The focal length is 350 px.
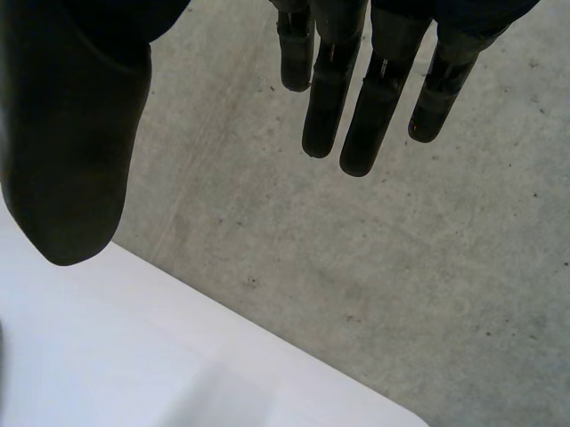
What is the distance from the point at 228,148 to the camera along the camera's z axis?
0.679 metres

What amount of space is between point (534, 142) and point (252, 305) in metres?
0.589

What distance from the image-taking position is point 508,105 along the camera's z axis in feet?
1.935

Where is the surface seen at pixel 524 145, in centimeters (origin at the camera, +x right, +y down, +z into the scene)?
(41.4, -11.1, 59.3)

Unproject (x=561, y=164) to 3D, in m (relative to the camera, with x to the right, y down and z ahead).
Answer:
(0.472, -0.079, 0.587)

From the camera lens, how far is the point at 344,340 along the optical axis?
0.687 meters

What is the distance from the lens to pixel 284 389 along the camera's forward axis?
0.577 metres

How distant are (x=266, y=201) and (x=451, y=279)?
14.66 inches

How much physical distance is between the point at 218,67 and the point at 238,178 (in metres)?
0.214

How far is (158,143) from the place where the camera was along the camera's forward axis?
27.59 inches

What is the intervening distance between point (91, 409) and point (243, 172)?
438 mm

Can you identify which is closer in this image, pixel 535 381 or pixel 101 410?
pixel 101 410

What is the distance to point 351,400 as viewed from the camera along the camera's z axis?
0.618 meters

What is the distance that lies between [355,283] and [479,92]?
401 millimetres

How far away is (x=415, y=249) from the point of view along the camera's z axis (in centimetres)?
64.5

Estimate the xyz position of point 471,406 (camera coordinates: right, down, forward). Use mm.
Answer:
(361, 373, 661)

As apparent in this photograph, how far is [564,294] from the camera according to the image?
0.610 meters

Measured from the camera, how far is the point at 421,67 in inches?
23.79

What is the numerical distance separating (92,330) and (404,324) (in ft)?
1.759

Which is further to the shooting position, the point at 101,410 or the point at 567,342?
the point at 567,342

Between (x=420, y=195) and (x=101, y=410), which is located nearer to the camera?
(x=101, y=410)
